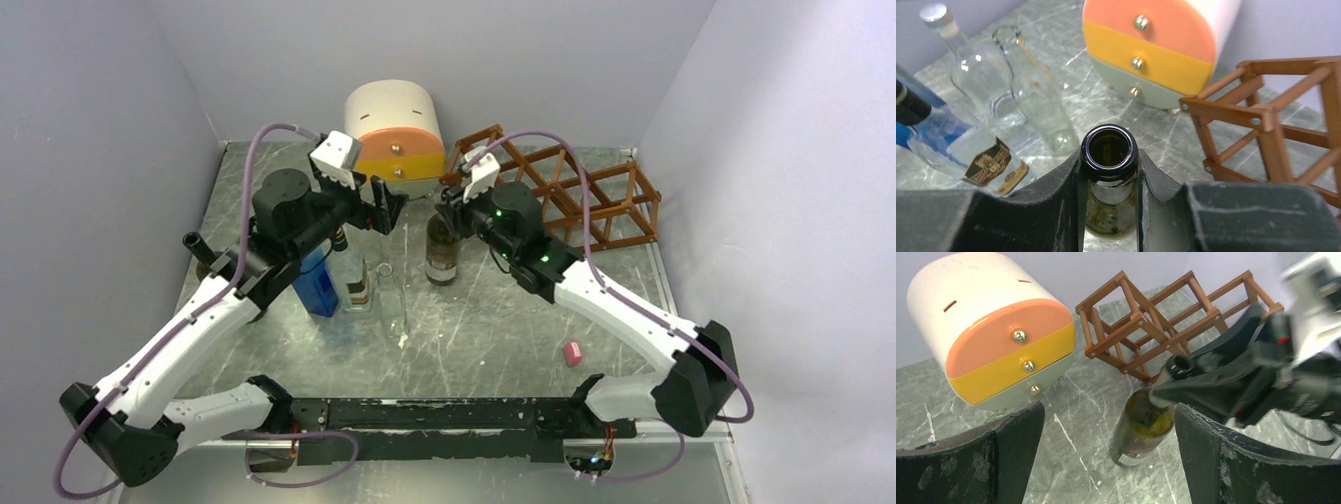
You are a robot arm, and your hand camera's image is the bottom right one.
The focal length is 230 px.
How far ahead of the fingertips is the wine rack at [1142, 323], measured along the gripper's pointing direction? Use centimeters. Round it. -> around 24 cm
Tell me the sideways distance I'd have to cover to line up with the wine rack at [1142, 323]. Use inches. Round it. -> right: 2 in
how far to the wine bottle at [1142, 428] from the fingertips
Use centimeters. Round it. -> around 15 cm
